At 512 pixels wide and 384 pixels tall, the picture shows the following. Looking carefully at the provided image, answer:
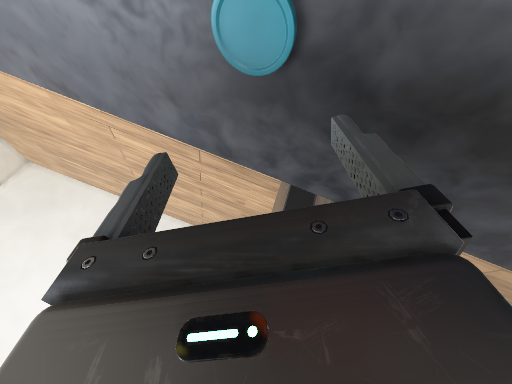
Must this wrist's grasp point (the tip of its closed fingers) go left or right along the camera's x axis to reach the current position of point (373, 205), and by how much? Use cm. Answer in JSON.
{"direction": "right", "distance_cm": 3.8}

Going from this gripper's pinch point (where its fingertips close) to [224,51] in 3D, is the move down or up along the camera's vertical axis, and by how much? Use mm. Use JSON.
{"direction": "up", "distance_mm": 95}

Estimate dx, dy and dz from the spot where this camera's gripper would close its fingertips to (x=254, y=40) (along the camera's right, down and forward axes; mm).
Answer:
(4, -95, 31)

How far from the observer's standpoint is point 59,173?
300.6 cm

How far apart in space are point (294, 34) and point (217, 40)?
2.63 inches

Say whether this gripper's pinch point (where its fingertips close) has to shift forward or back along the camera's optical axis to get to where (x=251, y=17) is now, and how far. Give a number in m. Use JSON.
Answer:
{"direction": "forward", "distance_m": 0.019}

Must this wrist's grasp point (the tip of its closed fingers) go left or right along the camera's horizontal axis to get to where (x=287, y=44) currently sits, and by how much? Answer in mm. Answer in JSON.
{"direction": "right", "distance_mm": 30}

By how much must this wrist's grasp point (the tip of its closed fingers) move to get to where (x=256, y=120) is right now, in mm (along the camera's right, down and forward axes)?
(6, -54, 107)

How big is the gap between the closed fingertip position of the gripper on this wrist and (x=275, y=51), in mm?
96

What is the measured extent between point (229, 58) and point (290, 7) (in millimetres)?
65

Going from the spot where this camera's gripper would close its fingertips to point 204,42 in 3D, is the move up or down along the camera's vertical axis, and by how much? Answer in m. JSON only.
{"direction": "up", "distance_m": 0.108}

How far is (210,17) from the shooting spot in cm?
18.4

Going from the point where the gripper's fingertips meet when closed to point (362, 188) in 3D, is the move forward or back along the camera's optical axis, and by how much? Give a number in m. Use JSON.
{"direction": "back", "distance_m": 0.046}

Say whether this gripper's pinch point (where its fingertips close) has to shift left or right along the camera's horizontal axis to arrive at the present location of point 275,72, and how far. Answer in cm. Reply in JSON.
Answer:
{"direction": "right", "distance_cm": 2.3}

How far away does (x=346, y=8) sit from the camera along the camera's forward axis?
152mm

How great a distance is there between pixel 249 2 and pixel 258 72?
5.0 cm

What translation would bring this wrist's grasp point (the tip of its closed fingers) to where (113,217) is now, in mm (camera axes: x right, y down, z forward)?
(-63, 42, -46)

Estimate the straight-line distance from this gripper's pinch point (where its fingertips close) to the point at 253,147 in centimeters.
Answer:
14.9

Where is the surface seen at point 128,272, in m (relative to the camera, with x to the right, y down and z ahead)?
(-0.036, 0.023, 0.062)

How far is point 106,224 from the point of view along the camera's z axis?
0.333ft
